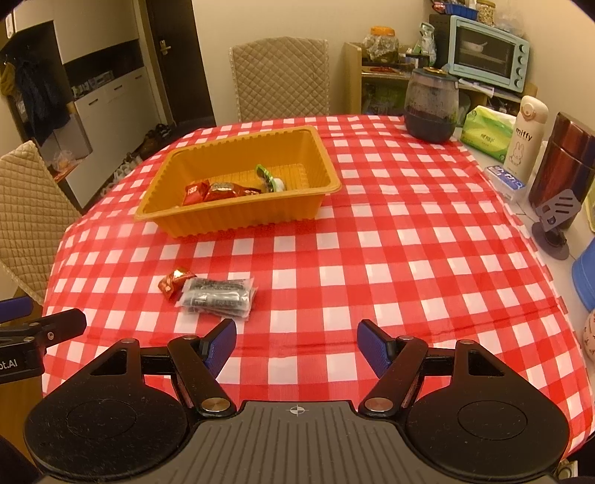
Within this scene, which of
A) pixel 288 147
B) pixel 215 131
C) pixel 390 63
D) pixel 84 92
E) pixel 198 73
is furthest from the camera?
pixel 198 73

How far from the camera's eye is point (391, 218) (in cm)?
37.7

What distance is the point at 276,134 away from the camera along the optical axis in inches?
18.13

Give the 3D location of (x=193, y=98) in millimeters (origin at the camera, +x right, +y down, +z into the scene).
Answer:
(-1219, -1870, 2714)

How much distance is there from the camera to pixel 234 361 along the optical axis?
0.258 metres

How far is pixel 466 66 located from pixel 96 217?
1437 mm

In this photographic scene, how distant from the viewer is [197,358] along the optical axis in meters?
0.079

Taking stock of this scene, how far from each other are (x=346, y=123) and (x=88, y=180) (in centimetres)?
217.7

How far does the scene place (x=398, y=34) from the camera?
38.91 inches

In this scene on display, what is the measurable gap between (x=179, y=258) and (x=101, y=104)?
246.7 cm

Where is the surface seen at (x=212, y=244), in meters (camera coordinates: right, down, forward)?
(-0.116, -0.019, 0.372)

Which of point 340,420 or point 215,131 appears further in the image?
point 215,131

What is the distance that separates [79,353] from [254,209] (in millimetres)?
307

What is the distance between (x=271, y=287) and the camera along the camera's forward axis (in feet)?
1.040

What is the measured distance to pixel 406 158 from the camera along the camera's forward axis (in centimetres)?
49.5

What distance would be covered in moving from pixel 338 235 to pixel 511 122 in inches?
21.10

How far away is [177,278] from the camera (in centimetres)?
31.4

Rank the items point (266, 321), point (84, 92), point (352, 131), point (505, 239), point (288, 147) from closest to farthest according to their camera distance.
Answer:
point (266, 321)
point (505, 239)
point (288, 147)
point (352, 131)
point (84, 92)

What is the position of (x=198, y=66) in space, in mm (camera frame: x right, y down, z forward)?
(-1091, -2123, 2410)

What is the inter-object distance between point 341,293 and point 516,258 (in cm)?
26.9

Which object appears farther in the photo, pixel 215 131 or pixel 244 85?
pixel 244 85

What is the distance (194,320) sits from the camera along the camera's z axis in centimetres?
29.3

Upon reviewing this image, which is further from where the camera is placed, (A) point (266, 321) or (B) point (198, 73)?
(B) point (198, 73)
